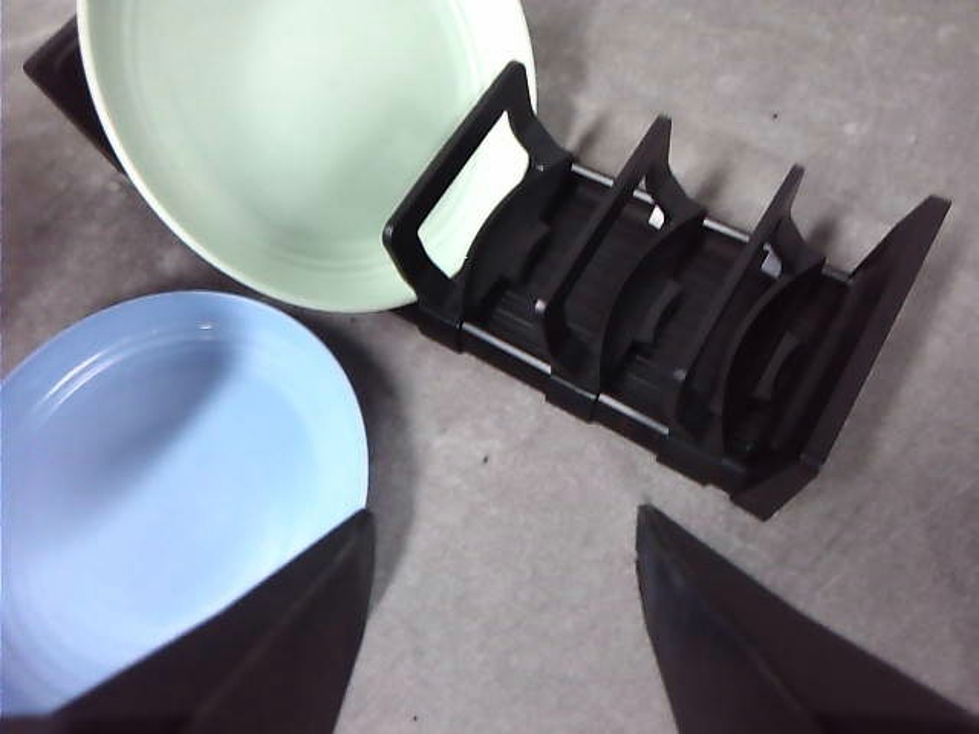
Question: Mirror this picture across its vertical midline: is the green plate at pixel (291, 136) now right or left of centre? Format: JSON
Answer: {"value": "right"}

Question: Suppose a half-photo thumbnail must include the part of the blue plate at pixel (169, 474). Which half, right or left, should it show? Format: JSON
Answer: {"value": "left"}

